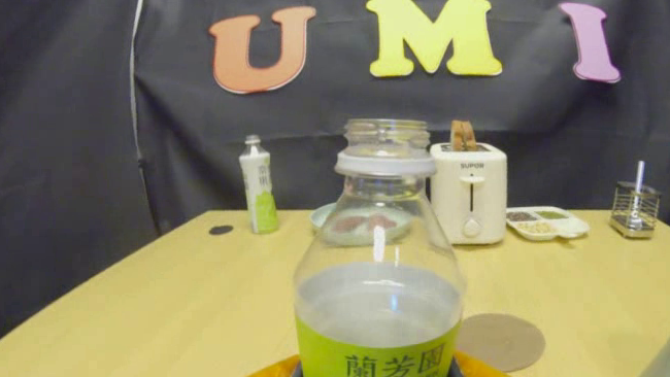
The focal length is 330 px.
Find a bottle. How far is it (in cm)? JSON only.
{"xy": [380, 285], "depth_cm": 9.9}
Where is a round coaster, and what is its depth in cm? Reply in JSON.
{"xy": [499, 337], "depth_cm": 28.7}
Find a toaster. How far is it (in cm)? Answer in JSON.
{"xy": [467, 185], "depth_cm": 48.6}
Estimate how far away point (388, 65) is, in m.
0.731
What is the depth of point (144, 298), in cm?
36.4
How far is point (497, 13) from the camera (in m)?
0.651
